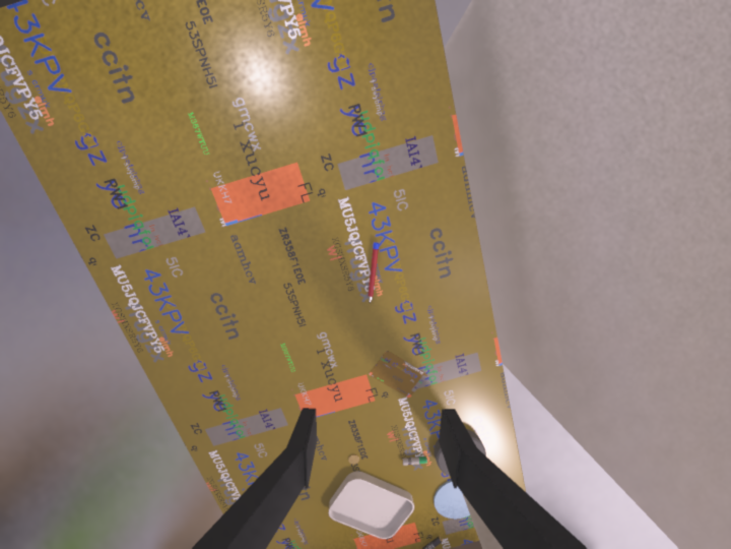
lens-to-surface at (392, 344) distance (centimetres) ... 45.9
depth reading for the coin at (353, 459) (centimetres) ... 50.8
farther item, the card at (398, 374) vs the surface at (604, 542) ... surface at (604, 542)
Euclidean distance the tray at (371, 505) to the surface at (604, 542) (centimetres) ... 187.1
